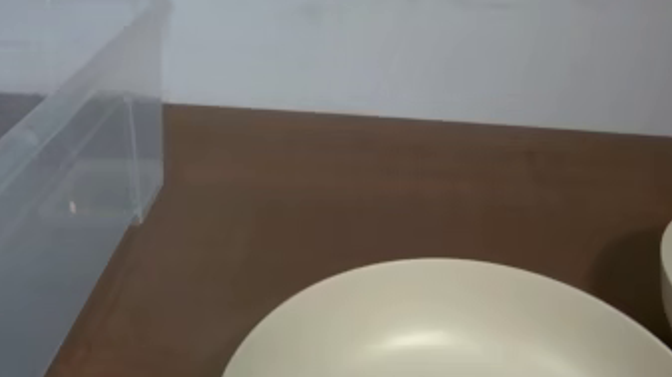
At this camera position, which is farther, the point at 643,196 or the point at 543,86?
the point at 543,86

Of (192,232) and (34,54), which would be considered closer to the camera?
(192,232)

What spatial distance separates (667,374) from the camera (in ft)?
0.91

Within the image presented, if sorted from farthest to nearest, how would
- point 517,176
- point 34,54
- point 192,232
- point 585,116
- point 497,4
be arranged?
point 585,116 → point 497,4 → point 517,176 → point 34,54 → point 192,232

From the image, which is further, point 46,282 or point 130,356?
point 130,356

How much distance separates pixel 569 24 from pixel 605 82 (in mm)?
67

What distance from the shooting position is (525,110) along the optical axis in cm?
61.4

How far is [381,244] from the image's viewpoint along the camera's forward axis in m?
0.44

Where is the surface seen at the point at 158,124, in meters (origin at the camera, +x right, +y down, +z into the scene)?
(-0.124, -0.045, 0.464)

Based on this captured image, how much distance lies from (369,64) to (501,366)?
1.160 feet

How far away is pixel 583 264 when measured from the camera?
0.42m

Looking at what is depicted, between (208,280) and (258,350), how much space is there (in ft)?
0.37

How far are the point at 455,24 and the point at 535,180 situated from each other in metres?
0.17

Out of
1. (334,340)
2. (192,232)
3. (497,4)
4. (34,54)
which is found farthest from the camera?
(497,4)

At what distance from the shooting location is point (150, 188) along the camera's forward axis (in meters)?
0.46

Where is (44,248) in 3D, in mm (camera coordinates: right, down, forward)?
(-131, 27, 300)

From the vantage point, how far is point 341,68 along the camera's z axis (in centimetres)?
61.3

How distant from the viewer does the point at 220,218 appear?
1.510 feet

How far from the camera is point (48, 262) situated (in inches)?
12.09

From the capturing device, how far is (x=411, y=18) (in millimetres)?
585

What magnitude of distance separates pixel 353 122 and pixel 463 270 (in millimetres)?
294

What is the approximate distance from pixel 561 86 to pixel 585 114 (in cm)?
3.8

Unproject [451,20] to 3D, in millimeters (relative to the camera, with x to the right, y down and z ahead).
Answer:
(106, -152, 582)
